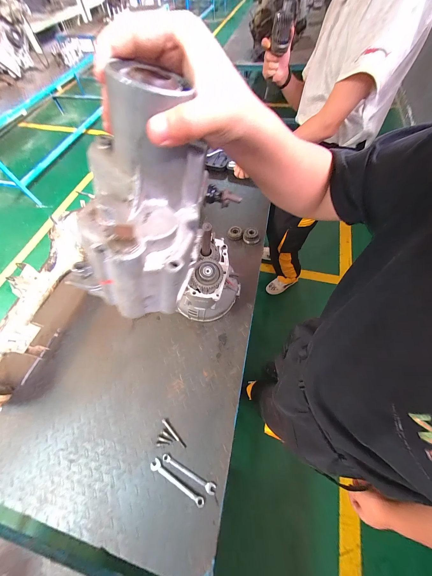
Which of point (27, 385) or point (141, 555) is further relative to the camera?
point (27, 385)

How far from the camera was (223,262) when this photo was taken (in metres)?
0.583

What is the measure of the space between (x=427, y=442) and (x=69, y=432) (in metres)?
0.916

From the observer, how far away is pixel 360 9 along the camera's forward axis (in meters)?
0.550

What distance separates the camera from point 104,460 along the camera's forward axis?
2.133 feet

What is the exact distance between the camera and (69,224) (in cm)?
84.1

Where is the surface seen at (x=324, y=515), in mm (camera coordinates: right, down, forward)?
(576, 1206, 1091)

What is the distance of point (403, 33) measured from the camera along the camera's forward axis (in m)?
0.502

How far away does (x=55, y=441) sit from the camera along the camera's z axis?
0.684 meters

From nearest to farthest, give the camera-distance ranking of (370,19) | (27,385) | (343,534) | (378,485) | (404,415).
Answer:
(404,415)
(378,485)
(370,19)
(27,385)
(343,534)

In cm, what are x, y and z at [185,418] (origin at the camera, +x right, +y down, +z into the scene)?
(-9.9, 42.9, 67.9)

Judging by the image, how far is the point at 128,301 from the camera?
8.05 inches

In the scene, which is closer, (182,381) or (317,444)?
(317,444)

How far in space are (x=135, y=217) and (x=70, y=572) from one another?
0.924 meters

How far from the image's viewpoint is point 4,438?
27.22 inches

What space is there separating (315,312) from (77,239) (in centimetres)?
150.6

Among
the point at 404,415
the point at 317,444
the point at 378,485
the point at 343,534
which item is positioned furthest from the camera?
the point at 343,534

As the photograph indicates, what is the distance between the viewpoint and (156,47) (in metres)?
0.153

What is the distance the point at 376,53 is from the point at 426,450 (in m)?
0.838

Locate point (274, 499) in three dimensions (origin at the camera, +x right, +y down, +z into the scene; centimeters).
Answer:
(31.9, 114.6, 111.9)

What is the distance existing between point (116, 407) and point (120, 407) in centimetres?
1.5

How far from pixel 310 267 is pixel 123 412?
5.291 feet

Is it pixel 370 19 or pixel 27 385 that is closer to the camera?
pixel 370 19
